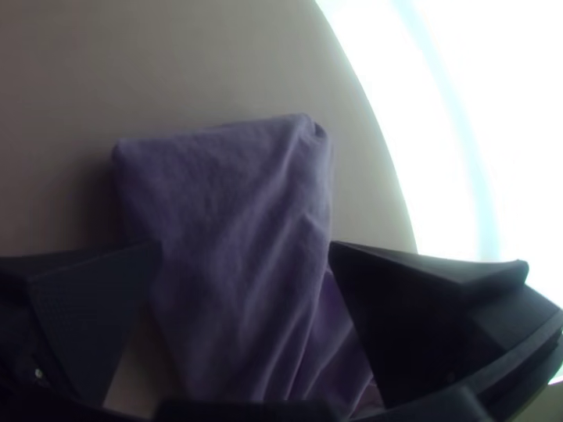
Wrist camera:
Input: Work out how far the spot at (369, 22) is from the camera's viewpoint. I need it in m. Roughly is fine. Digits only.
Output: 0.51
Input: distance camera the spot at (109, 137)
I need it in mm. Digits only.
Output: 140
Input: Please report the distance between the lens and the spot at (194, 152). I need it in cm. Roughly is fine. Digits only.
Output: 13
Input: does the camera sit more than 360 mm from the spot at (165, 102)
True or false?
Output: False.
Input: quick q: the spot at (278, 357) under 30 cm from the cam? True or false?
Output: True.
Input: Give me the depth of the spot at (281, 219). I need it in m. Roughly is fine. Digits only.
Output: 0.14
